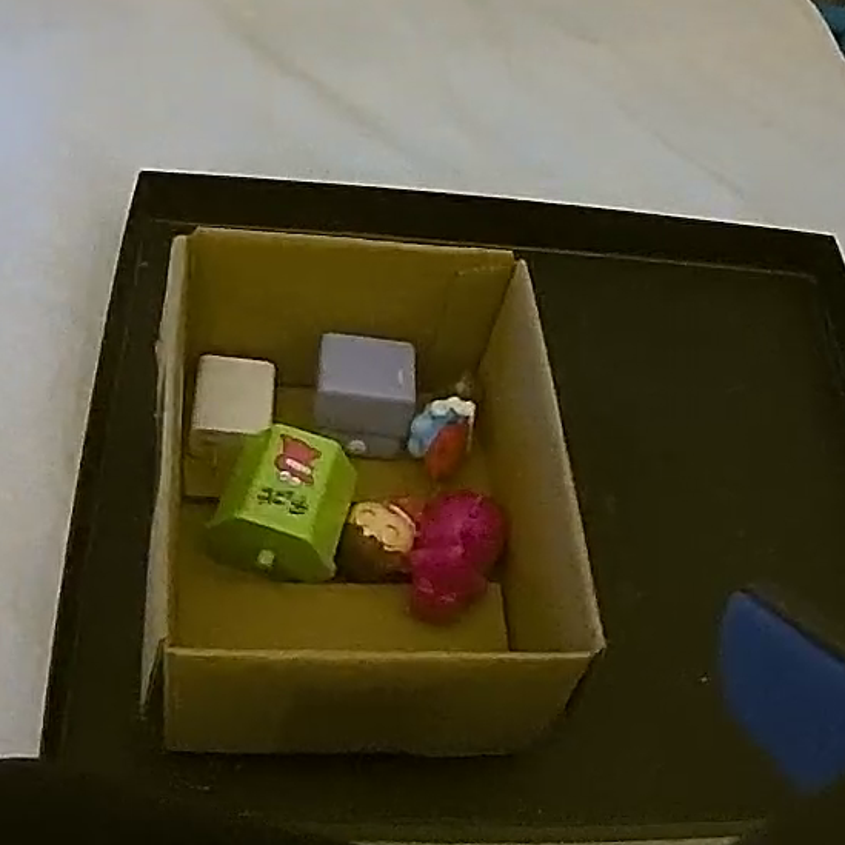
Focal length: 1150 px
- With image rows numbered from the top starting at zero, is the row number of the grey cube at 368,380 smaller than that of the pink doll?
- Yes.
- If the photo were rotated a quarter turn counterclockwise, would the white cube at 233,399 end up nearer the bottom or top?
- Bottom.
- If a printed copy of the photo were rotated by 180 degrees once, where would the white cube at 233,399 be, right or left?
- Right.
